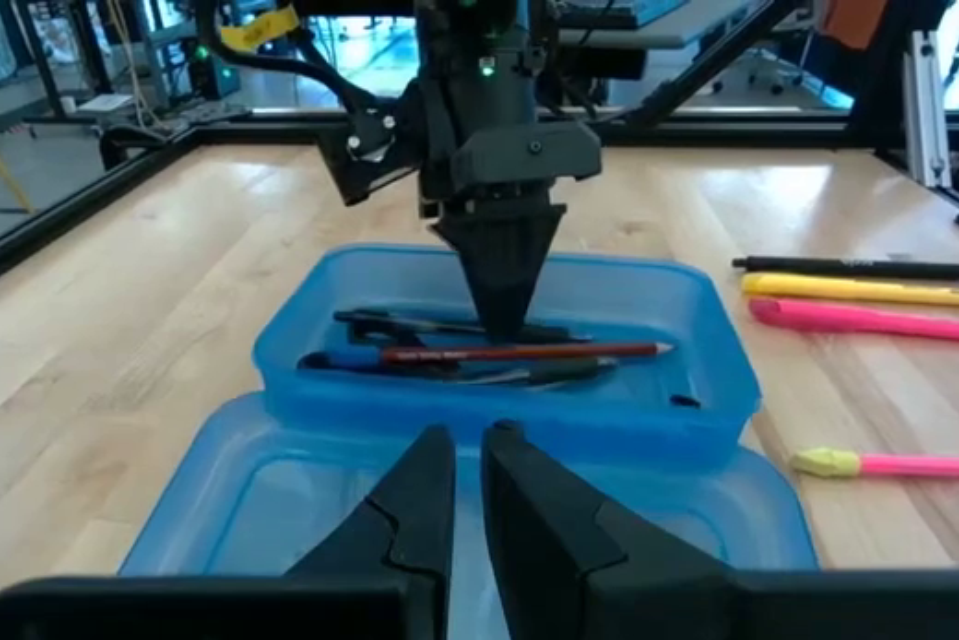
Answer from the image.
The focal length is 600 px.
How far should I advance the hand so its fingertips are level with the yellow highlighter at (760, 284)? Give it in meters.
roughly 0.266 meters
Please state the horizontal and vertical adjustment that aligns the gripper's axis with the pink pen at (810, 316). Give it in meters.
right: 0.222 meters, then down: 0.048 meters
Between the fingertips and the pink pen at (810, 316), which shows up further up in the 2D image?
the pink pen at (810, 316)
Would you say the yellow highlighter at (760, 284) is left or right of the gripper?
right
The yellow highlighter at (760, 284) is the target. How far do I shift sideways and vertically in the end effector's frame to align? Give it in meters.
right: 0.213 meters, then down: 0.040 meters
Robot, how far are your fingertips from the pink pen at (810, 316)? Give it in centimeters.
roughly 32.1 centimeters
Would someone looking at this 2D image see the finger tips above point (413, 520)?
yes
